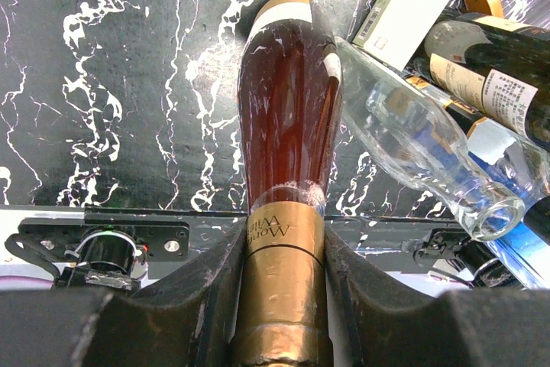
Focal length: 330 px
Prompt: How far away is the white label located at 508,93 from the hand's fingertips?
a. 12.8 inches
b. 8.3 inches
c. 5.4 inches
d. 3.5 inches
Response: b. 8.3 inches

